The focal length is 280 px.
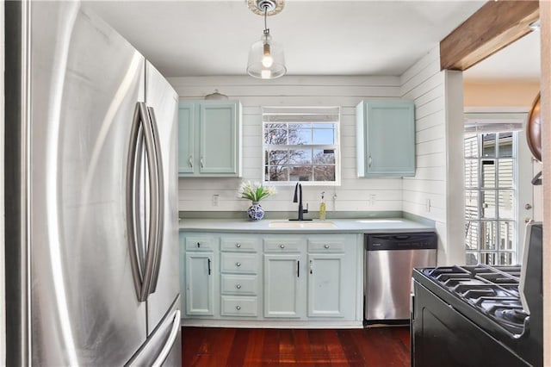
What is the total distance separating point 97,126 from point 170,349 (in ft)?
3.23

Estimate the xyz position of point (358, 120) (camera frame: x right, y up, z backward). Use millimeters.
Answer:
(893, 680, -3047)

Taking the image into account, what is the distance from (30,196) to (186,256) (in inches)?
80.1

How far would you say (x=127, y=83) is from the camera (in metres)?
0.98

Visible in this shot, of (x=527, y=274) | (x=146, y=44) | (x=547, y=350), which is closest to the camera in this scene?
(x=547, y=350)

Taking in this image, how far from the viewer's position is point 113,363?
875 mm

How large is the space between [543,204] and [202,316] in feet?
8.64

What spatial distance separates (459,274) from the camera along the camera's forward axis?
1.16 meters

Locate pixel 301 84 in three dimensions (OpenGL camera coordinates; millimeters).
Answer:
(294, 1105, -3176)

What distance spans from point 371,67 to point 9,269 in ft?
10.3

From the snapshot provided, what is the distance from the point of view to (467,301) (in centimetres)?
89

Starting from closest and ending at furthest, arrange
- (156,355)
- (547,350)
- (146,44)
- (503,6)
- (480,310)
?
(547,350) < (480,310) < (156,355) < (503,6) < (146,44)

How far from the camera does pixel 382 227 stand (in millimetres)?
2547

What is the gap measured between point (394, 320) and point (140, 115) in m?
2.58

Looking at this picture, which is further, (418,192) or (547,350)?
(418,192)

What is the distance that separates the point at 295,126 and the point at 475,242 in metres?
2.59

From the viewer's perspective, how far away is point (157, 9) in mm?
1938

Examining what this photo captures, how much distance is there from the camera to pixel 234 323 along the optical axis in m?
2.55

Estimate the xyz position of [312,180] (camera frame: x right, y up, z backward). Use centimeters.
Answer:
(43, 3, -323)

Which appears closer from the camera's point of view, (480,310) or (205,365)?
(480,310)

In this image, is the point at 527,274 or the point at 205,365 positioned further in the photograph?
the point at 205,365

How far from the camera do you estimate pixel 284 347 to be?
2.24 m

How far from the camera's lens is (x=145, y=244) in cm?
105
